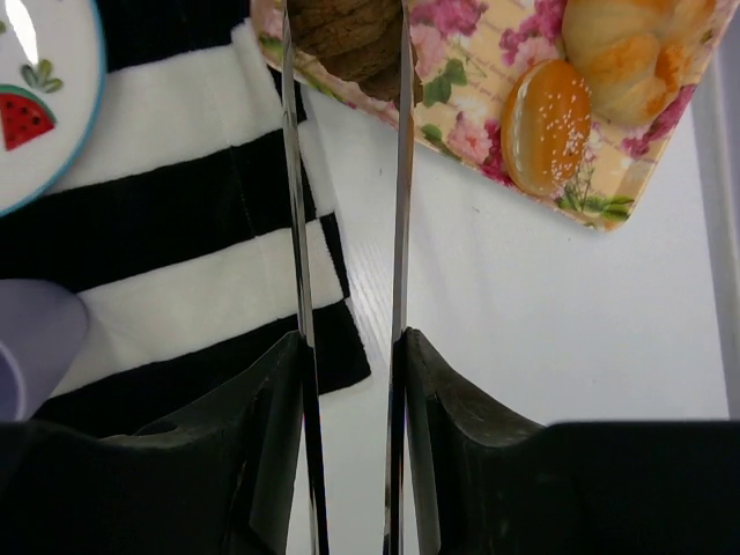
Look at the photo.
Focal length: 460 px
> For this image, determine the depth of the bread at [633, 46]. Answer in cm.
about 27.0 cm
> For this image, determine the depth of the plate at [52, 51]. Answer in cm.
about 25.6 cm
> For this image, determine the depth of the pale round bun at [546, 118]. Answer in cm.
about 27.7 cm
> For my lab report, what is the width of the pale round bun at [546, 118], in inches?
about 2.1 in
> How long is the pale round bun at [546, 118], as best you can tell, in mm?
about 82 mm
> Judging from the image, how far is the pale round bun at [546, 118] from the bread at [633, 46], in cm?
about 6.5 cm
